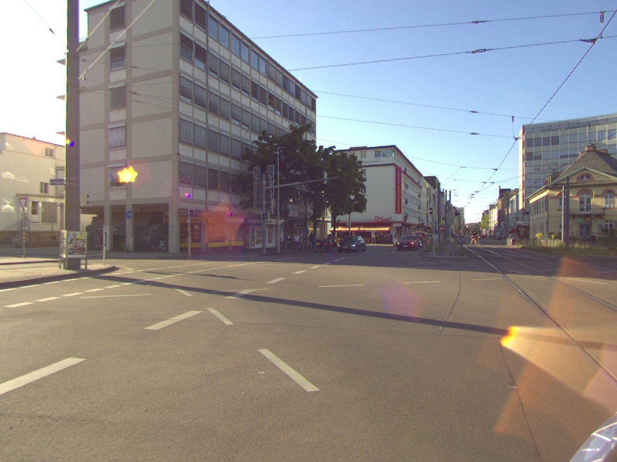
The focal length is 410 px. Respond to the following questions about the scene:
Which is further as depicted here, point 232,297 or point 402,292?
point 402,292

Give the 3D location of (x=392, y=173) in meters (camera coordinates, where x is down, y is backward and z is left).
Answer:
(-9.33, -70.11, -13.77)

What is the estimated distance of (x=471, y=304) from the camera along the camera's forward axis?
8728mm

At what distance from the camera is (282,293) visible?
9720mm

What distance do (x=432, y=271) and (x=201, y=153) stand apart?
2213cm

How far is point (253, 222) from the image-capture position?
36.9m

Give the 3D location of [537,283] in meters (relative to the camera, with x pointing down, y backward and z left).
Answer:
(1.51, -12.90, -6.77)

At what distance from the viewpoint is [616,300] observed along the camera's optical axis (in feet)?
32.1

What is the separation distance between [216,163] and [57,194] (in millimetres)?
24884

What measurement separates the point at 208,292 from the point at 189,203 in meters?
22.5

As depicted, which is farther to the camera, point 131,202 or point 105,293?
point 131,202

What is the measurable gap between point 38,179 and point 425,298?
159 ft

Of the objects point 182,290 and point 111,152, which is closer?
point 182,290

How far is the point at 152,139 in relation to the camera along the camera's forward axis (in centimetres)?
3044

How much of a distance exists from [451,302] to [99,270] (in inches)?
444

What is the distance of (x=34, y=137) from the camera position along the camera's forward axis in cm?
4824

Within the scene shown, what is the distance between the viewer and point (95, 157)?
32.6m

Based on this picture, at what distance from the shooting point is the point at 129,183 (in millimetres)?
31296

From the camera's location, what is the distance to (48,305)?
25.2 ft

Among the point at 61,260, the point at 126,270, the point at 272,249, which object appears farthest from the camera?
the point at 272,249

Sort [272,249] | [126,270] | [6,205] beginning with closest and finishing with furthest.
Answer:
[126,270], [272,249], [6,205]

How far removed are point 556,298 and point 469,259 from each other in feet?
46.6

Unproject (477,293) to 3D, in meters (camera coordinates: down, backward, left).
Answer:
(1.46, -10.50, -4.11)
